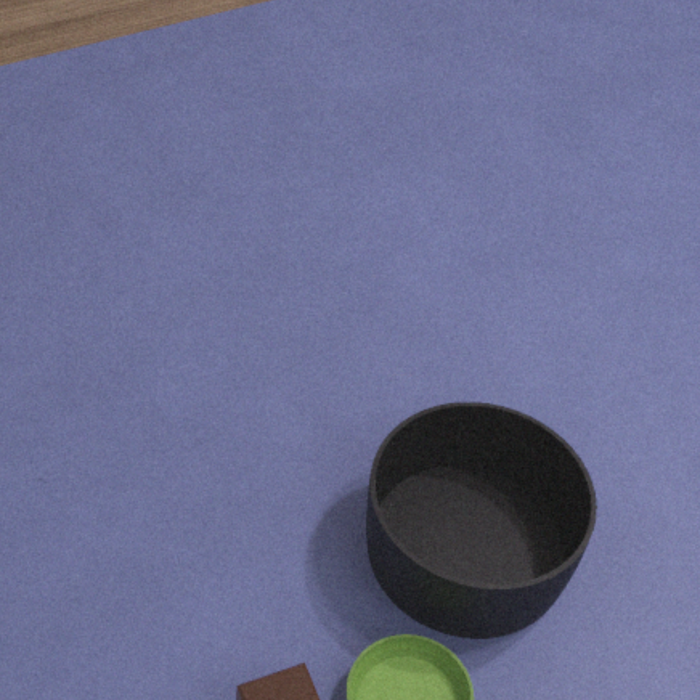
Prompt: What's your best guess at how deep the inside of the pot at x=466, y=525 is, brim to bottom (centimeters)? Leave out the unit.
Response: 4

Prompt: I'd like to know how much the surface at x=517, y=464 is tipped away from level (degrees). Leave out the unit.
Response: 85

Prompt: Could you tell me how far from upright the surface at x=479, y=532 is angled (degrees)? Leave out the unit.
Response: 90

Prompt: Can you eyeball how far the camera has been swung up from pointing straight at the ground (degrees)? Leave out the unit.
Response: 43

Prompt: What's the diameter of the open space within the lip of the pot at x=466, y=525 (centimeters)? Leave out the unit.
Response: 10

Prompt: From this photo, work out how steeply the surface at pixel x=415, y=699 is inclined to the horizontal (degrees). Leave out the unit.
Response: 0

